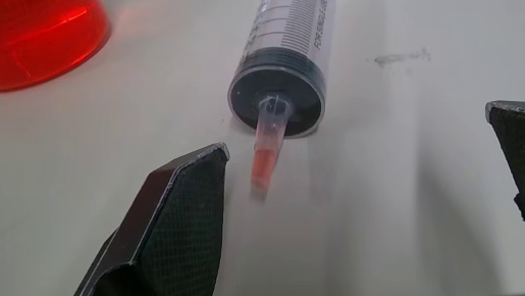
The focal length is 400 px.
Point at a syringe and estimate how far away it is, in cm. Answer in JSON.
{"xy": [276, 94], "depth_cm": 13.3}
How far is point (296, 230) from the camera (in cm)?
11.5
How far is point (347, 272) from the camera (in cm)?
10.7
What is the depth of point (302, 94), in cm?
13.2
